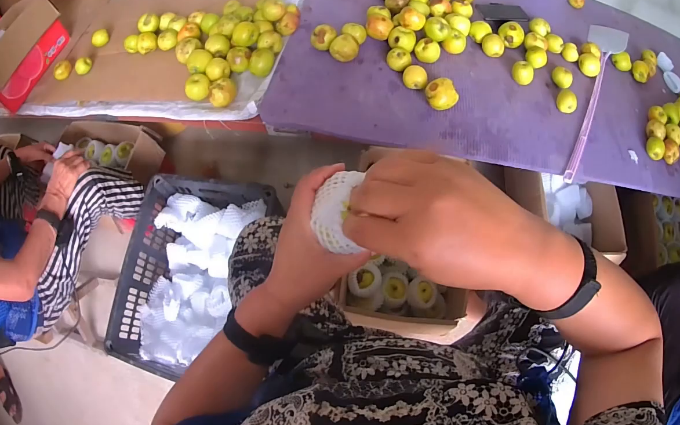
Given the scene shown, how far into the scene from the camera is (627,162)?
0.648 metres

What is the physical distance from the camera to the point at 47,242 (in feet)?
1.833

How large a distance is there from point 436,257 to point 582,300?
13.1cm

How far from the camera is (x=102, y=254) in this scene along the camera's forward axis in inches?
42.18

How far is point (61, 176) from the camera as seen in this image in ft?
2.032

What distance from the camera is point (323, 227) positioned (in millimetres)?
322

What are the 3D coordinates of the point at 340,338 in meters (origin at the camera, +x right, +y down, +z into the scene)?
(0.003, 0.202, 0.549)

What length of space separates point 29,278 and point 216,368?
51.0 cm

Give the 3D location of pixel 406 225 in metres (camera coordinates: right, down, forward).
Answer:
(0.039, 0.008, 0.209)

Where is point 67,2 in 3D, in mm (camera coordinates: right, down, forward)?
(-1242, -945, 1051)

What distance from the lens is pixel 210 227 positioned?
86.2 centimetres

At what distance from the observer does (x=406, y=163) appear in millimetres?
223

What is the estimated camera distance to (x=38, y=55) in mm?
838

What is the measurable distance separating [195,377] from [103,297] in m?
0.941

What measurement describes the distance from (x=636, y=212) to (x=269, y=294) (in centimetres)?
100.6

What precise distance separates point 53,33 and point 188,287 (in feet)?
3.603

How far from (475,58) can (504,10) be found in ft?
0.779

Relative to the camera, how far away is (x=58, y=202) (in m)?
0.599
